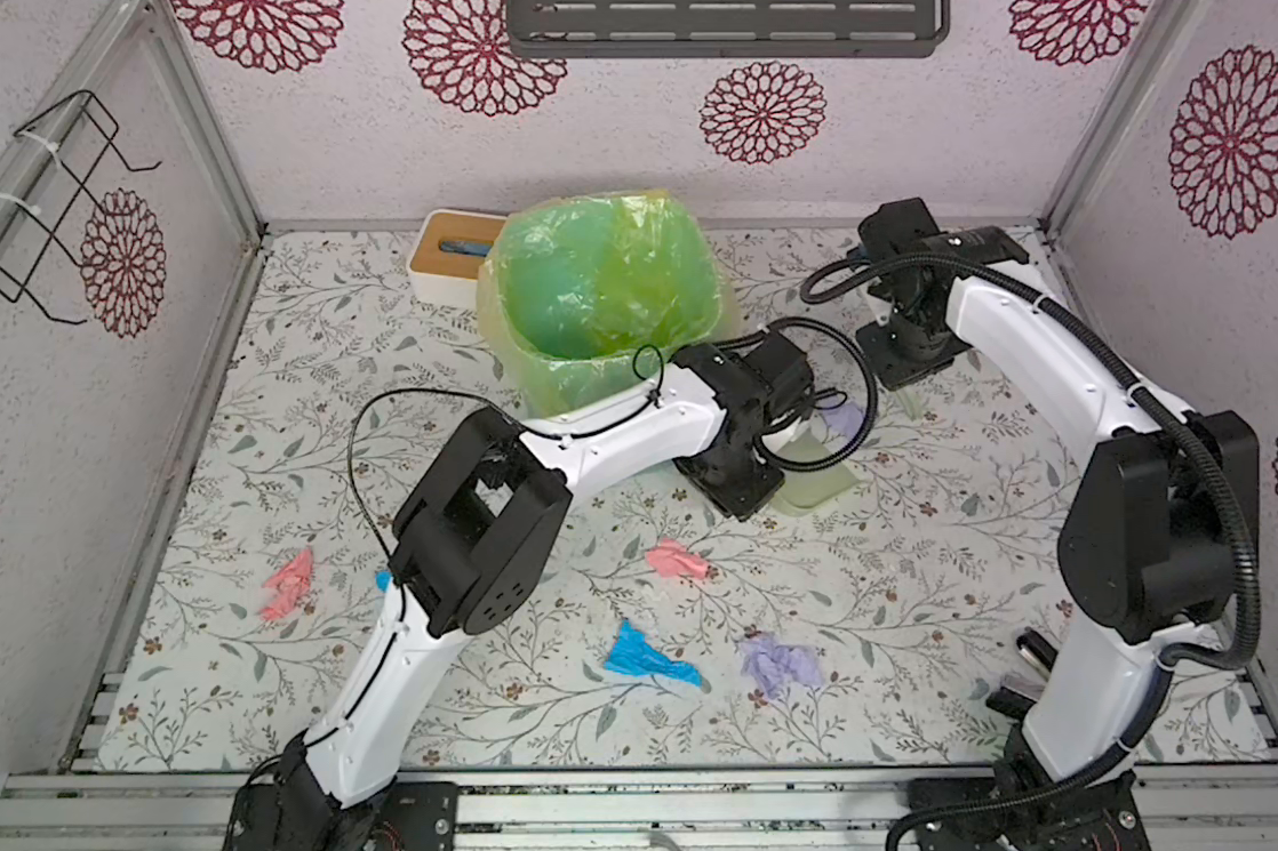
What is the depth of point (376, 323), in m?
1.12
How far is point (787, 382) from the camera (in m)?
0.78
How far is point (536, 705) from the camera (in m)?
0.83
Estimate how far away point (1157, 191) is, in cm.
107.7
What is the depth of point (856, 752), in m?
0.81
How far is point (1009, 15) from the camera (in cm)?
103.4
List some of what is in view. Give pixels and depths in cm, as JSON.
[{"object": "purple paper scrap", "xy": [774, 663], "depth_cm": 83.7}, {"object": "white wooden-top tissue box", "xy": [447, 250], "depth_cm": 114.0}, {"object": "pink paper scrap", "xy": [669, 558], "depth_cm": 90.6}, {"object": "blue paper scrap", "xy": [630, 650], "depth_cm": 86.1}]
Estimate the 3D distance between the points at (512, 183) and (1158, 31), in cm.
83.7
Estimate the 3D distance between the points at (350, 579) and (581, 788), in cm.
31.7
